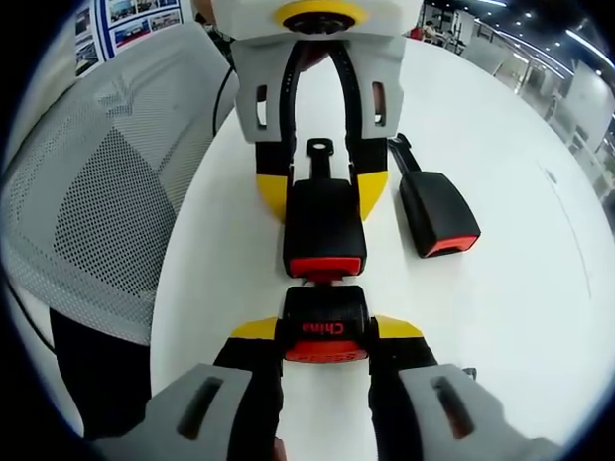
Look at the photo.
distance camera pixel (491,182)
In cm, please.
19.1cm.

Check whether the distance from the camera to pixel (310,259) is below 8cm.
No.

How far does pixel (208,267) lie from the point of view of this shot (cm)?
15.4cm.

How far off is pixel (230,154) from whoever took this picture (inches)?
8.9in.

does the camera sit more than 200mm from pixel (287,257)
No.

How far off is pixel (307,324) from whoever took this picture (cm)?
10.6cm.

